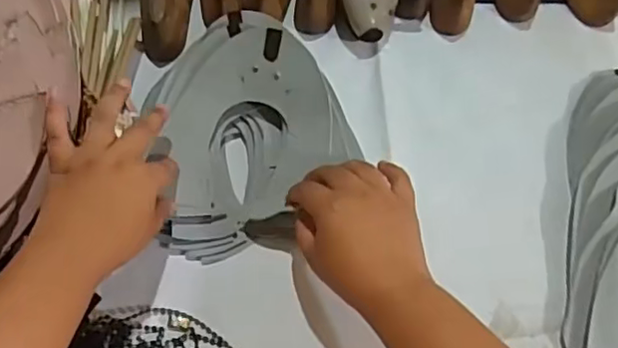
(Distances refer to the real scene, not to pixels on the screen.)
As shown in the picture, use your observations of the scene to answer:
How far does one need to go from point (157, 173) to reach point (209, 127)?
9.6 centimetres

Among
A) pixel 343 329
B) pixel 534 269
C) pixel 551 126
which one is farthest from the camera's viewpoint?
pixel 551 126

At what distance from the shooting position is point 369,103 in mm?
558

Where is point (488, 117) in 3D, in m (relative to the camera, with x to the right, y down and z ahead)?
(0.161, -0.051, 0.575)

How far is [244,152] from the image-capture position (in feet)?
1.728

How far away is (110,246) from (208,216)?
4.84 inches

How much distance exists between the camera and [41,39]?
0.421m

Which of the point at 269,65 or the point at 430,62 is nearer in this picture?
the point at 269,65

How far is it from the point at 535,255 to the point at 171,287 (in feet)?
0.973

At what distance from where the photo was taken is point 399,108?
22.17 inches

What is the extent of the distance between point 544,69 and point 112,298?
44.0cm

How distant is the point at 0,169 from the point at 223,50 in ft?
0.652

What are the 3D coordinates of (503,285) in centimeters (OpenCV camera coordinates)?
(15.4, 8.9, 50.5)

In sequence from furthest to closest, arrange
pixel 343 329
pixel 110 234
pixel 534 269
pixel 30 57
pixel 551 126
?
pixel 551 126
pixel 534 269
pixel 343 329
pixel 30 57
pixel 110 234

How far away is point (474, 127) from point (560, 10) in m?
0.165

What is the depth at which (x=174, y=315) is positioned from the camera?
459 millimetres

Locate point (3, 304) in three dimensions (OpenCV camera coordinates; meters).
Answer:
(-0.159, 0.068, 0.303)

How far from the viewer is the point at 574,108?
22.66 inches

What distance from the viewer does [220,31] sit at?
51.3 centimetres

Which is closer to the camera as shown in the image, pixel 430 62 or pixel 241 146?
pixel 241 146

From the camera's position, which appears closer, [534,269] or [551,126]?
[534,269]

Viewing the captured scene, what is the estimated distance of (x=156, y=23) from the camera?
52.0 cm

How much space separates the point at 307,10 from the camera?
560 millimetres
